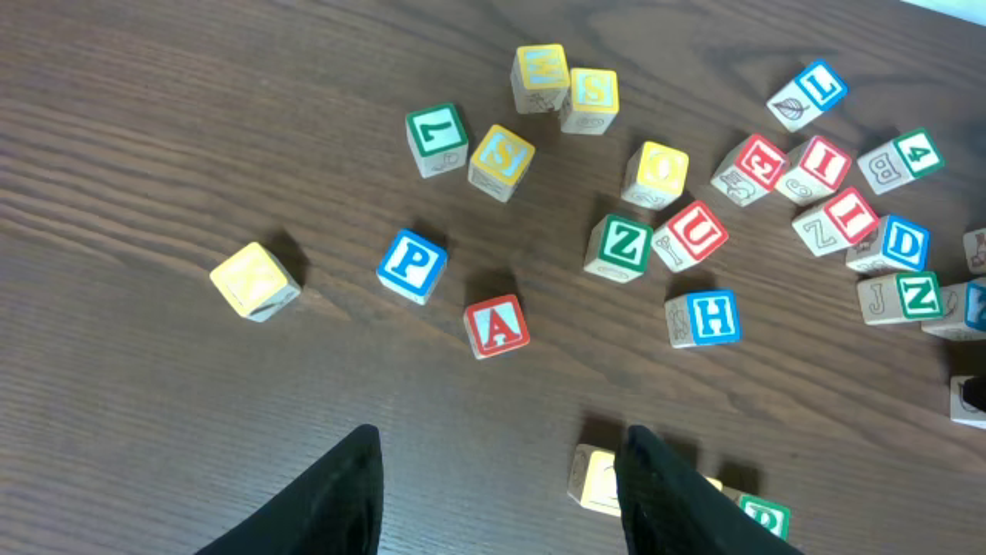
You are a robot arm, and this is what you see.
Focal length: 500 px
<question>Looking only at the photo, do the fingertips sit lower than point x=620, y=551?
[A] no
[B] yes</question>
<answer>[A] no</answer>
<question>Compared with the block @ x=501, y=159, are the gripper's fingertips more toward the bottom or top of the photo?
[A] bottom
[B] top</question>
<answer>[A] bottom</answer>
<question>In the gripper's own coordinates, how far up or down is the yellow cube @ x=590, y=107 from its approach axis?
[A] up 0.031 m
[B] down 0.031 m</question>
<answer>[A] up 0.031 m</answer>
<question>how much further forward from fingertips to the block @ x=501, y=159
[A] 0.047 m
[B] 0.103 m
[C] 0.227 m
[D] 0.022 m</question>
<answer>[C] 0.227 m</answer>
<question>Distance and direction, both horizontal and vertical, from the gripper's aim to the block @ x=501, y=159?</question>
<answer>right 0.003 m, then up 0.004 m</answer>
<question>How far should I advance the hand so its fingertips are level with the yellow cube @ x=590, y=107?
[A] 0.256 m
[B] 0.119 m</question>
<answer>[A] 0.256 m</answer>
